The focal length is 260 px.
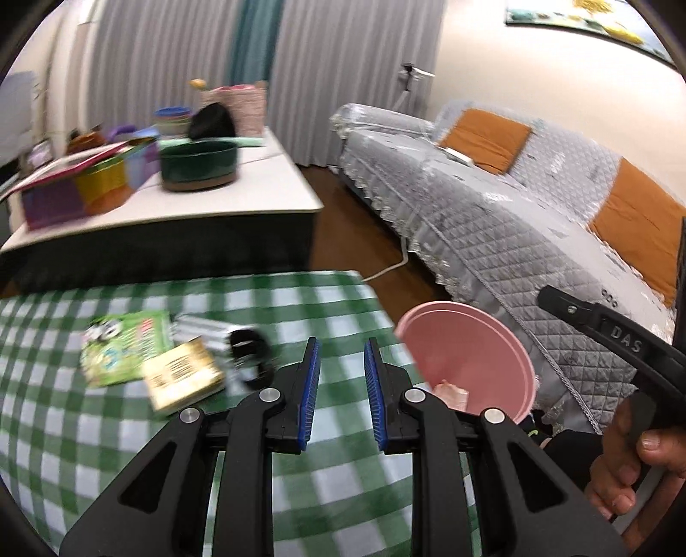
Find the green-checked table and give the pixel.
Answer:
(128, 429)

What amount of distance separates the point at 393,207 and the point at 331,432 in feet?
3.330

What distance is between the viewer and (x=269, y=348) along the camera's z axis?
0.792 ft

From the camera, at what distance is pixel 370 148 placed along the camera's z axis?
1.238 metres

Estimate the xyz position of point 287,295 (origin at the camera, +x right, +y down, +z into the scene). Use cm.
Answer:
(-7.2, 2.1, 33.5)

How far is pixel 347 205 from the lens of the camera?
1.508 meters

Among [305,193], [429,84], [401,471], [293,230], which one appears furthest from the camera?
[429,84]

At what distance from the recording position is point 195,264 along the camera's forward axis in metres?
0.314

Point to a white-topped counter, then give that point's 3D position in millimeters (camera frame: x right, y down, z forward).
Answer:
(193, 202), at (-200, -104, 301)

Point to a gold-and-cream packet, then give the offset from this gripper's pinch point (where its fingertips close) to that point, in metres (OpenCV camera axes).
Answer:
[182, 377], offset (-0.141, 0.051, 0.058)

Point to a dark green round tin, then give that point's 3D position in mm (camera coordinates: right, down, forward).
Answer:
(200, 165), at (-204, -163, 312)

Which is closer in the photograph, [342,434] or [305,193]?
[342,434]

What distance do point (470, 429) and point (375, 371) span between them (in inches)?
1.60

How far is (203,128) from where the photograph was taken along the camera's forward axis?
0.538 metres

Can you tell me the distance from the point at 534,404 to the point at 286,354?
0.624 m

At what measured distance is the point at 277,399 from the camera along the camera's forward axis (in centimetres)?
7.2

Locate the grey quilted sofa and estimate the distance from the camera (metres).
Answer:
(493, 214), 0.620 metres

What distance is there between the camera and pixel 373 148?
121.0 centimetres

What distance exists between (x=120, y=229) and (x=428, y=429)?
37.2 cm

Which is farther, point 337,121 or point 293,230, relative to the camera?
point 337,121

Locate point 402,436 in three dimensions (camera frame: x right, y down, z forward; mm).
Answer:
(16, 43, 62)

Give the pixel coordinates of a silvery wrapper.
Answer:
(202, 332)

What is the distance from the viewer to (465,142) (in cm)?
123.0
